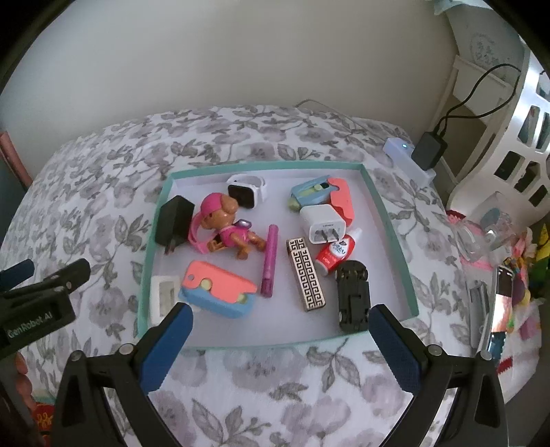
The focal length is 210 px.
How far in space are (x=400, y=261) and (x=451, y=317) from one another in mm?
122

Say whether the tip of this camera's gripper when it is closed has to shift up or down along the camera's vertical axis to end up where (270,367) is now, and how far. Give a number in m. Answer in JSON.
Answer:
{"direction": "down", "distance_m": 0.086}

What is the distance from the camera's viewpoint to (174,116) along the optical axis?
421 millimetres

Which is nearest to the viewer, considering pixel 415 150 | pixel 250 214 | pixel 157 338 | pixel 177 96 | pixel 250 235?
pixel 157 338

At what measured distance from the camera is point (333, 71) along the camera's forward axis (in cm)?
36.7

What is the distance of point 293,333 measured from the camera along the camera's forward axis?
0.199 m

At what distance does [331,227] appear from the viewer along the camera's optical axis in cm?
21.8

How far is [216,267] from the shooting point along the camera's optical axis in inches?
7.39

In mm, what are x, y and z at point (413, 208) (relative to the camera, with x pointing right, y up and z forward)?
(217, 54, 289)

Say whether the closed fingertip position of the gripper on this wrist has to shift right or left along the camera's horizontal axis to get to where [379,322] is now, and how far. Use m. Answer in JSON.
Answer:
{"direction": "right", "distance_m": 0.048}

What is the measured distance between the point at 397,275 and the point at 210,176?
28.3 centimetres

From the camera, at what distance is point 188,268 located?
0.565 ft

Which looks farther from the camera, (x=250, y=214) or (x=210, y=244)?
(x=250, y=214)

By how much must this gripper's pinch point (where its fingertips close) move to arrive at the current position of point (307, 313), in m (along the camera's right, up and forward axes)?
(0.028, -0.037, 0.080)

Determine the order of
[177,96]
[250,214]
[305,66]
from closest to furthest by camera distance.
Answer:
[250,214] < [305,66] < [177,96]

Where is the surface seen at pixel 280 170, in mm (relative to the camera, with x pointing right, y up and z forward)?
(2, 103, 290)

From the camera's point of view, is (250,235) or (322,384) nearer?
(322,384)

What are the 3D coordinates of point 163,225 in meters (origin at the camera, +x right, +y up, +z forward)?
(-0.134, 0.020, 0.221)

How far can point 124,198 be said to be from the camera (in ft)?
0.933

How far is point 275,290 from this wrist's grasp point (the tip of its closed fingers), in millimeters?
92

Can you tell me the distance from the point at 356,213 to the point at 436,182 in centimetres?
31.8

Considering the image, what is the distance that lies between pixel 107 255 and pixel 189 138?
272mm

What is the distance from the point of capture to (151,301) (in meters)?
0.178

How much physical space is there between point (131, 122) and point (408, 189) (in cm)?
71.7

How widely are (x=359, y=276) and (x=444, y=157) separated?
45.8cm

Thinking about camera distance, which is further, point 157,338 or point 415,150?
point 415,150

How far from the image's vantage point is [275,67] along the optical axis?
37.3 cm
